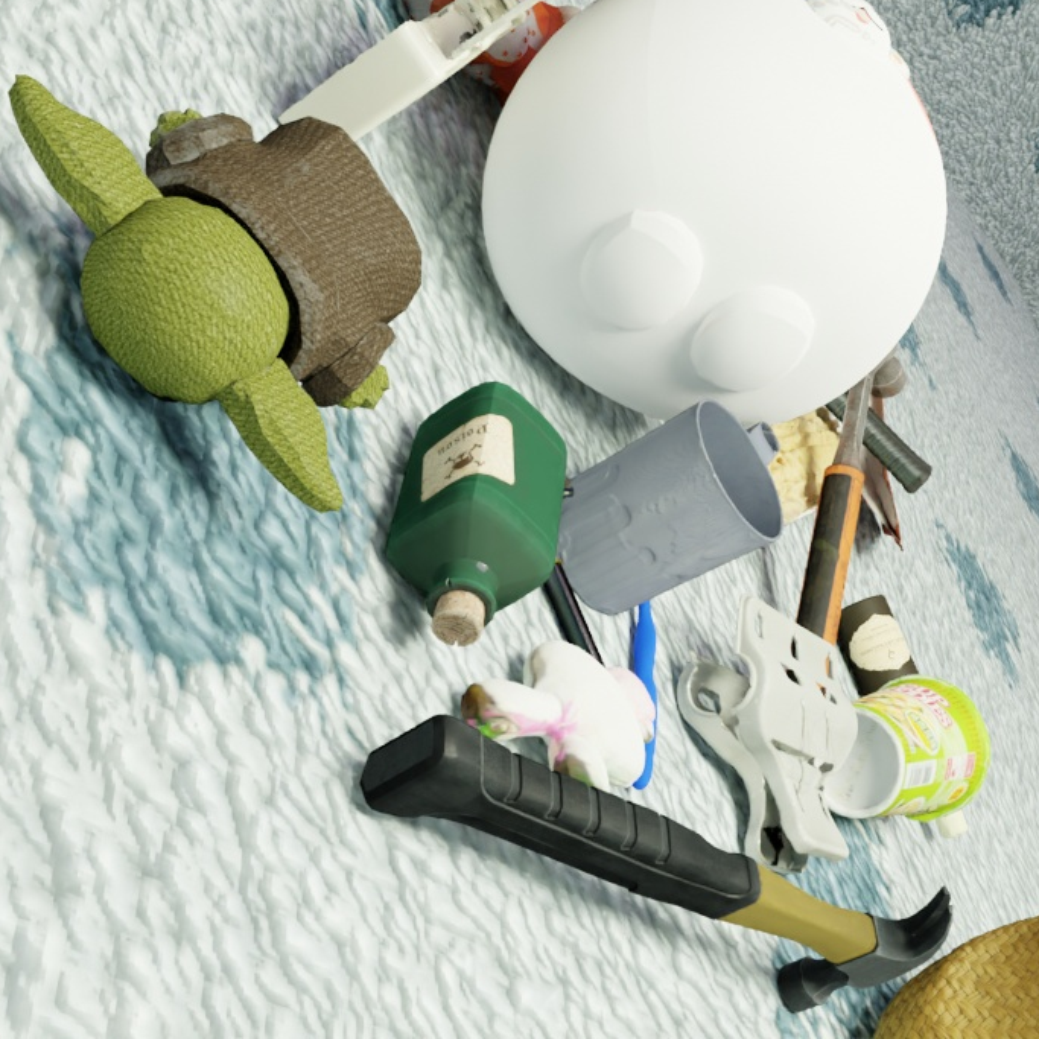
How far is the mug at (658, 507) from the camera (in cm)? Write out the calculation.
Edges: (560, 556), (765, 461)
Actual size parallel to the image plane ≈ 12.4 cm
Size in the image = √((765 − 560)² + (556 − 461)²) = 226 px
Focal length ≈ 1400 px
Depth = focal length × actual size / size in the image = 1400 × 12.4 / 226 = 76.8 cm
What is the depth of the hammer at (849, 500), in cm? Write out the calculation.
Edges: (892, 357), (814, 643)
Actual size parallel to the image plane ≈ 20.4 cm
Size in the image = √((892 − 814)² + (643 − 357)²) = 296 px
Depth = focal length × actual size / size in the image = 1400 × 20.4 / 296 = 96.5 cm
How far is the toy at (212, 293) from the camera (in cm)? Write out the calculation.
Edges: (11, 106), (387, 374)
Actual size parallel to the image plane ≈ 18.0 cm
Size in the image = √((387 − 11)² + (374 − 106)²) = 462 px
Depth = focal length × actual size / size in the image = 1400 × 18.0 / 462 = 54.5 cm
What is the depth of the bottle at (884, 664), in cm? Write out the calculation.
Edges: (855, 602), (956, 836)
Actual size parallel to the image plane ≈ 19.1 cm
Size in the image = √((956 − 855)² + (836 − 602)²) = 255 px
Depth = focal length × actual size / size in the image = 1400 × 19.1 / 255 = 104.9 cm
